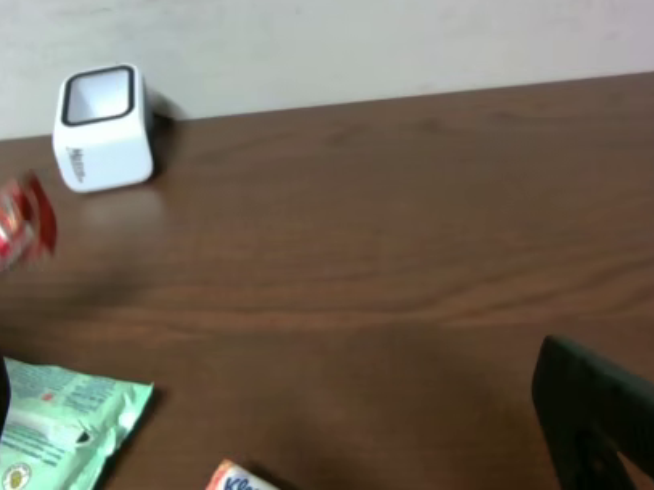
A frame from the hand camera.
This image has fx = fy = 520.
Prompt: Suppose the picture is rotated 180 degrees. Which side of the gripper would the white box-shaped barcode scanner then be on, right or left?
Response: right

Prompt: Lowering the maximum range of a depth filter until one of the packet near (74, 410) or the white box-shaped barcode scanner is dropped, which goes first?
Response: the white box-shaped barcode scanner

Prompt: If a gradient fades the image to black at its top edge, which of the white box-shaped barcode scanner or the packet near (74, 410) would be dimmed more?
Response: the white box-shaped barcode scanner

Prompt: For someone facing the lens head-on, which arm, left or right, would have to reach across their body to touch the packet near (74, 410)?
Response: left

